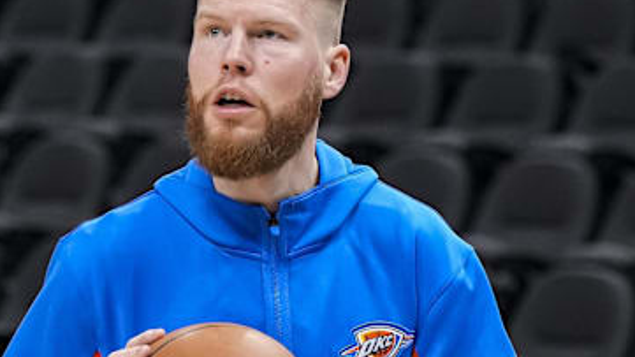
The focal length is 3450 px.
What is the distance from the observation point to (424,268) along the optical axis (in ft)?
13.6

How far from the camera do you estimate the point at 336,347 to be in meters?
4.02

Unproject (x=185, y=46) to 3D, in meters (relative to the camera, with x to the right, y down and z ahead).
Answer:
(-0.68, -0.68, 17.74)

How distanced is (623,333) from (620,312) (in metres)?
0.11

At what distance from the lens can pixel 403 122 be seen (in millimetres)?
15752

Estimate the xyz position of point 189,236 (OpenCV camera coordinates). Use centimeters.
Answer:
(-15, 7, 415)

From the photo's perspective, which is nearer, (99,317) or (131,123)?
(99,317)

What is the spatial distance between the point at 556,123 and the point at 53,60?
289 cm

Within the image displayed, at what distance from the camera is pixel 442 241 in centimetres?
420

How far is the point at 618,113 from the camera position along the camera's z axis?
15.1 metres

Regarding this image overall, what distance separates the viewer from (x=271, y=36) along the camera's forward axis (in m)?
3.99

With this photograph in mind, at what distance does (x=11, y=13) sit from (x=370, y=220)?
14.8 meters

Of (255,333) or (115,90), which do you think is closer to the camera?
(255,333)

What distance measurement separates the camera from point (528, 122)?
50.6ft

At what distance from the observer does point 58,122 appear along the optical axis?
16459mm

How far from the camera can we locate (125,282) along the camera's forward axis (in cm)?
410

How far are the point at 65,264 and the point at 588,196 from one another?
9.62m

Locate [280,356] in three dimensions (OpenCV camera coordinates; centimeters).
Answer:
(-4, 19, 369)

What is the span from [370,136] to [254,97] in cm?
1115

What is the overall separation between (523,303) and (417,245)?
8185mm

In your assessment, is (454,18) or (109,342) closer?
(109,342)
